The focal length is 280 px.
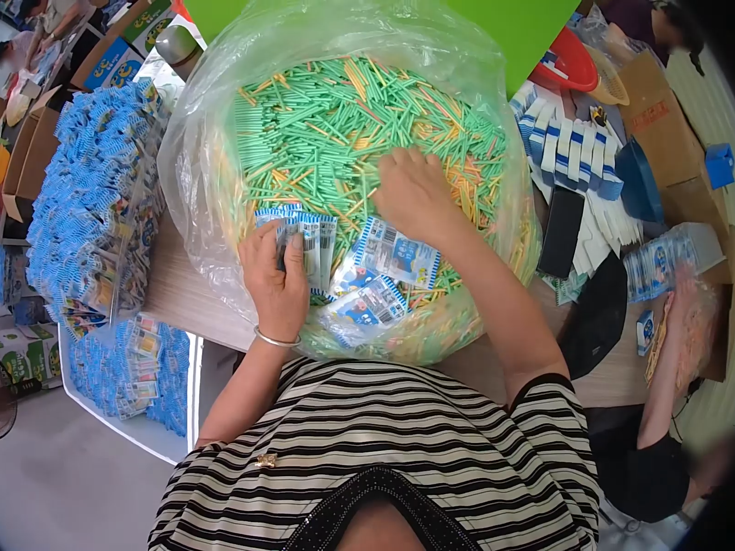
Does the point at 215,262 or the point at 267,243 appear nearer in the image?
the point at 267,243

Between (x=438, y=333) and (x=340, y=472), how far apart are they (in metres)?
0.235

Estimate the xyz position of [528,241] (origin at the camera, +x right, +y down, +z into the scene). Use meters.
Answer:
(0.248, -0.050, 0.380)

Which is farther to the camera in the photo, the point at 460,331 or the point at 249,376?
the point at 460,331

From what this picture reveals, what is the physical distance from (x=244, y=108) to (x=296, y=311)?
273mm

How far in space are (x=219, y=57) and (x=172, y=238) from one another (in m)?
0.351

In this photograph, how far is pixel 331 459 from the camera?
0.190m

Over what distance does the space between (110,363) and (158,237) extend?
16.18 inches

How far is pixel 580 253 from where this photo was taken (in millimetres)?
424

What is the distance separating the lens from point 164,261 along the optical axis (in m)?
0.430

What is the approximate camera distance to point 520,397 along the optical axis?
0.261 metres

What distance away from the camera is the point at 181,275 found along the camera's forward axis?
1.426 ft

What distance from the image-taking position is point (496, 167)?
0.375 metres

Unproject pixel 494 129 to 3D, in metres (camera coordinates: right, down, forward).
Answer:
(0.198, -0.218, 0.357)

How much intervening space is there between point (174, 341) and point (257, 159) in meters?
0.521

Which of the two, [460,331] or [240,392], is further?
[460,331]

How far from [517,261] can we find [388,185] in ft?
0.730

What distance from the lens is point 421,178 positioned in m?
0.306

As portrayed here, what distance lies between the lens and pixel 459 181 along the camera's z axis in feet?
1.281

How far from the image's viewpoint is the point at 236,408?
0.301 metres

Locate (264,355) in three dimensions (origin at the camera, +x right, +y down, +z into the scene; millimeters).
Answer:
(-120, 96, 310)

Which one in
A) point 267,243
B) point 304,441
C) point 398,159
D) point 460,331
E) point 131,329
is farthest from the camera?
point 131,329

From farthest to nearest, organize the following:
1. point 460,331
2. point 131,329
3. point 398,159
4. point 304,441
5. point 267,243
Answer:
point 131,329 > point 460,331 > point 398,159 > point 267,243 > point 304,441
